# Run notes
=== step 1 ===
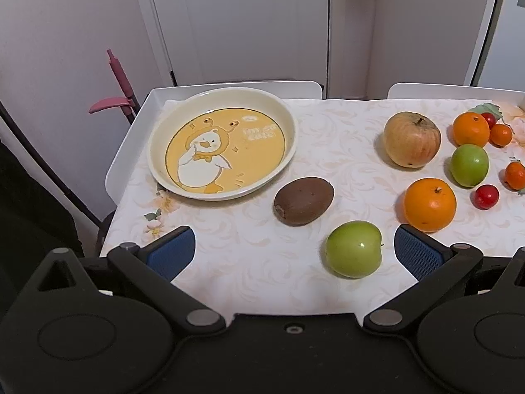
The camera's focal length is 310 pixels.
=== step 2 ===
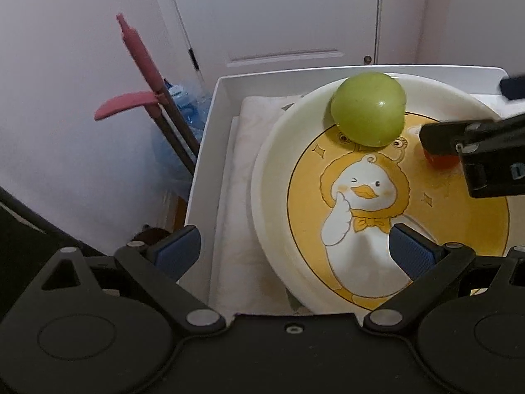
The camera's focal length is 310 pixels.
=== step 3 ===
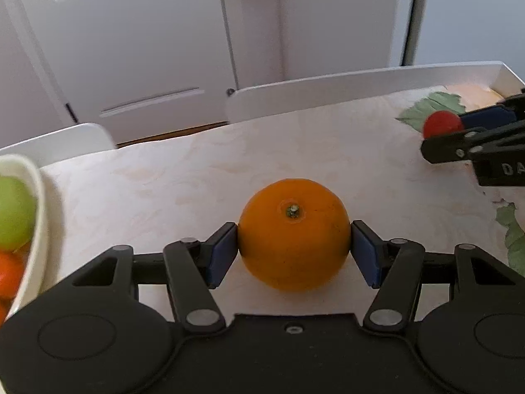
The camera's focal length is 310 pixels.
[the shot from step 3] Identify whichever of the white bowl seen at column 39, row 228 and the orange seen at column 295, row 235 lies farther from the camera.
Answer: the white bowl
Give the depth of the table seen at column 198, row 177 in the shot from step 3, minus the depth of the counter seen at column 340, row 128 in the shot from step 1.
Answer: -8.7 inches
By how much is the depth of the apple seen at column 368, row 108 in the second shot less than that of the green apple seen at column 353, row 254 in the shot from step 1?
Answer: 2.6 inches
